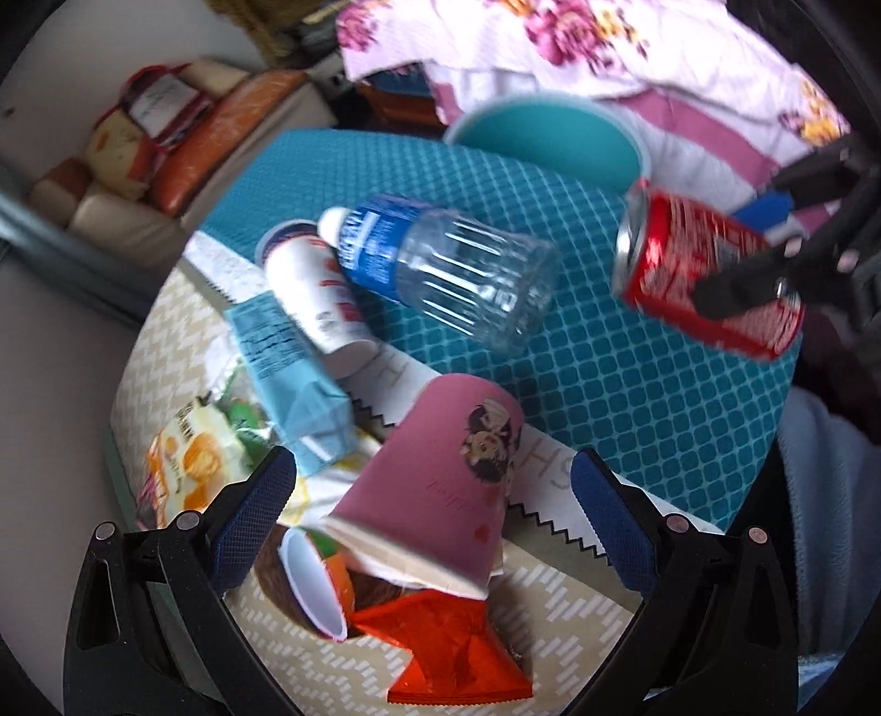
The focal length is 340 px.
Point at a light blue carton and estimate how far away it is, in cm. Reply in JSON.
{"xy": [286, 358], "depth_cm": 17.5}
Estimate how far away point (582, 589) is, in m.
0.144
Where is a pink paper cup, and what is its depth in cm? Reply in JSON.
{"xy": [440, 485], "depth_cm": 12.0}
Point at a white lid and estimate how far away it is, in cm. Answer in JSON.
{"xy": [313, 589], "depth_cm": 15.2}
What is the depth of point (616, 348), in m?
0.178
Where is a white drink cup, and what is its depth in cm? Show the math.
Pixel: (319, 292)
Edges: (287, 314), (348, 283)
Span in the image = √((348 - 287)² + (314 - 283)²) = 68 px
Real span ≈ 4.4 cm
Depth = focal length · real span / span in the image = 340 · 4.4 / 68 = 22.0 cm
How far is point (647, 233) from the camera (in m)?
0.106
